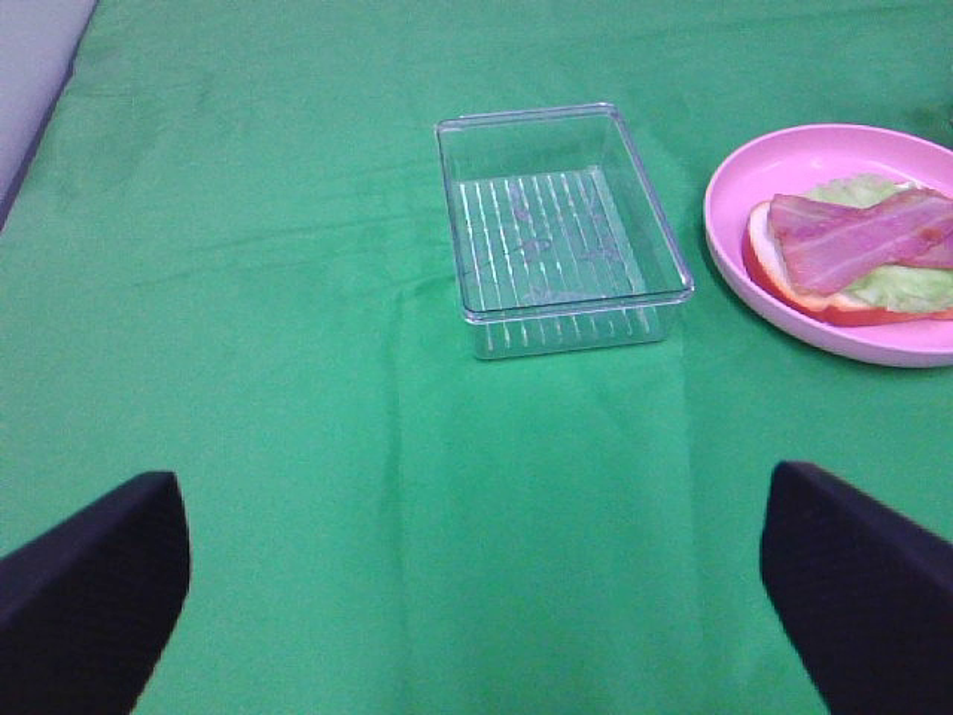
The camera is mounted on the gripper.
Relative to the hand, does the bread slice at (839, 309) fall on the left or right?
Right.
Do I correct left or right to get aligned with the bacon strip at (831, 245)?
Right.
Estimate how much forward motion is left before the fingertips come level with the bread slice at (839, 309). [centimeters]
Around 30.8 cm.
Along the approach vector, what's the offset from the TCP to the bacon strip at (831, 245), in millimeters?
Around 343 mm.
